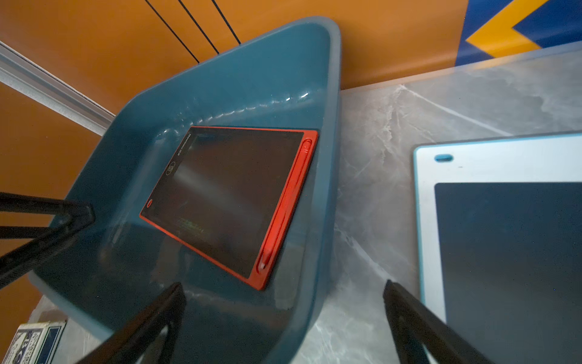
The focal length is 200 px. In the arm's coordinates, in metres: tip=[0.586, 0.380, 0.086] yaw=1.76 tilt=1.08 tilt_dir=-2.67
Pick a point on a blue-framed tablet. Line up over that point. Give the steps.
Blue-framed tablet: at (503, 236)
Where the gripper would land: (328, 300)
Error right in the picture ≈ 0.107 m
Error up in the picture ≈ 0.029 m
Picture right, in the arm's axes = (cos(yaw), sin(yaw)) = (cos(1.76), sin(1.76)) = (-0.188, 0.982)
Picture up, in the arm's axes = (-sin(yaw), cos(yaw)) = (-0.982, -0.188)
Move = error right × picture right + error up × picture up = 0.107 × (-0.188, 0.982) + 0.029 × (-0.982, -0.188) = (-0.049, 0.100) m
Target = tip + move = (0.586, 0.380) + (-0.049, 0.100) = (0.537, 0.480) m
Distance to move = √((-0.049)² + 0.100²) = 0.111 m
Lined up before moving (within 0.02 m)? 0.111 ≥ 0.02, so no
